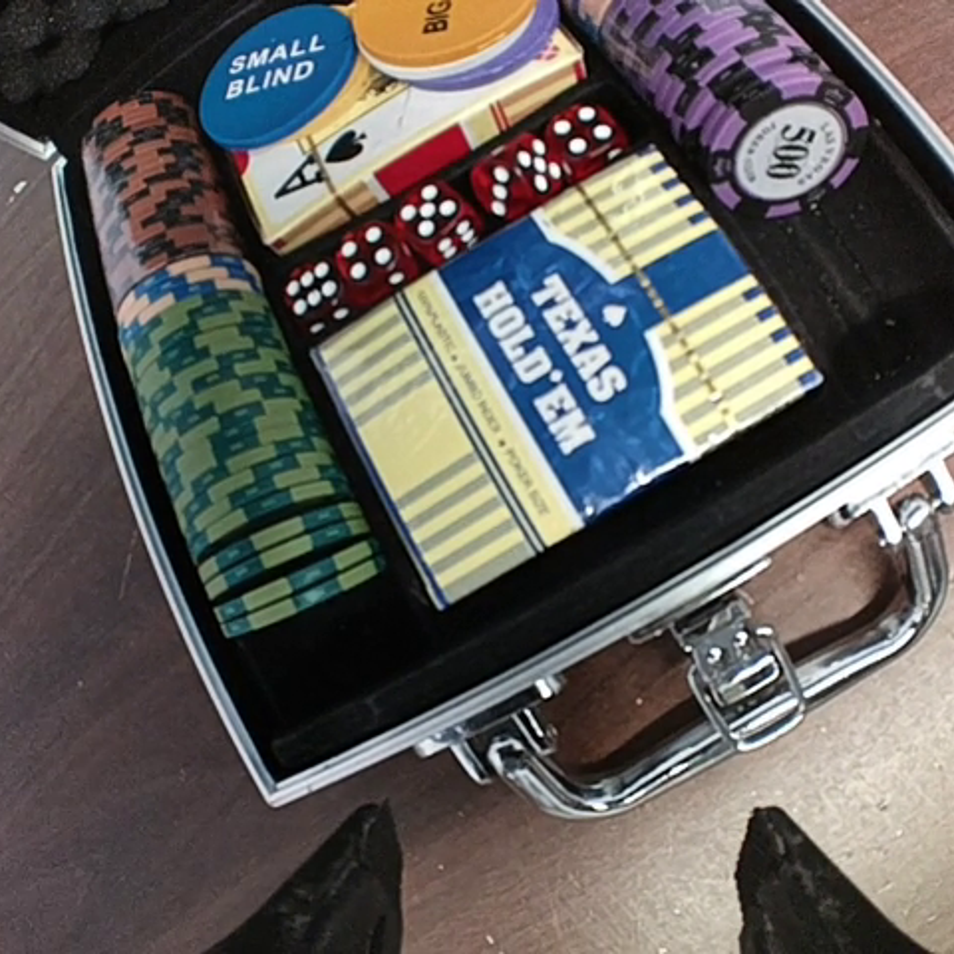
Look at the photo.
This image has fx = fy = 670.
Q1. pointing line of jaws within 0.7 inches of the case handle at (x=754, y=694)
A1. No.

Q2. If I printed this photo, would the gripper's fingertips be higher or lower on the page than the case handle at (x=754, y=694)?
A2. Lower.

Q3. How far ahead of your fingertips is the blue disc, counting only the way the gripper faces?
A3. 4.3 inches.

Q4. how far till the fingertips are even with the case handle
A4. 1.5 inches.

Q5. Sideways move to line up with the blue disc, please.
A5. Left by 3.0 inches.

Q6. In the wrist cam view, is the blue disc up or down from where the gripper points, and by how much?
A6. Up by 5.1 inches.

